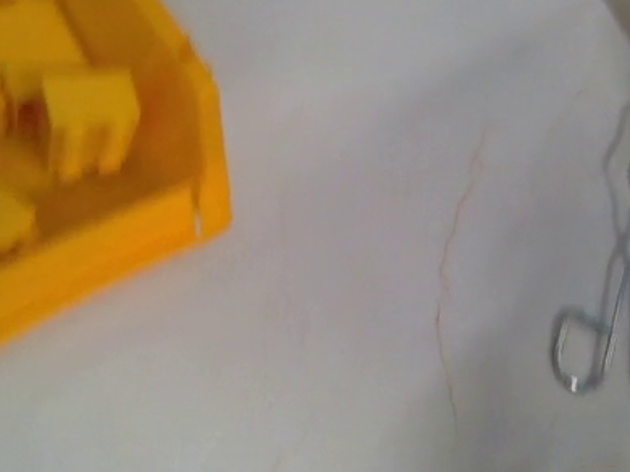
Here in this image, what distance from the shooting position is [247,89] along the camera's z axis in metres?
0.327

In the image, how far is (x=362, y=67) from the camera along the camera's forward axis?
1.185 feet

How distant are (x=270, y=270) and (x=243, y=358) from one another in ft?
0.143

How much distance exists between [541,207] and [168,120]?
0.789ft

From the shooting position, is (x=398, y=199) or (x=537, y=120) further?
(x=537, y=120)

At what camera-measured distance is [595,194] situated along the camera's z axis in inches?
16.14

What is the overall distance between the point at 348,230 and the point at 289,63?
9.4 centimetres

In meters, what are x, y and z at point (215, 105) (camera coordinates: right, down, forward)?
(-0.035, -0.046, 0.234)

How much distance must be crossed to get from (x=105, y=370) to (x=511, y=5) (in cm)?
34.6

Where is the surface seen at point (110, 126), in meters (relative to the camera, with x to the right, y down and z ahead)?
(-0.078, -0.041, 0.250)

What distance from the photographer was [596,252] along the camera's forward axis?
0.395 m

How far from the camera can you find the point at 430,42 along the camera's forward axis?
0.388 meters

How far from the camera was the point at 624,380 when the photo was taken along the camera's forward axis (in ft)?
1.223

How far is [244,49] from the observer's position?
333 millimetres

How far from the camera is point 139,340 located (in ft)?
0.885

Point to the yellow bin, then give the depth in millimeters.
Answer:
(78,254), 229 millimeters

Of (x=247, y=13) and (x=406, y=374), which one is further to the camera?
(x=247, y=13)

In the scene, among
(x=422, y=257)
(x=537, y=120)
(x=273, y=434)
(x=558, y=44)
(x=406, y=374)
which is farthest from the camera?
(x=558, y=44)
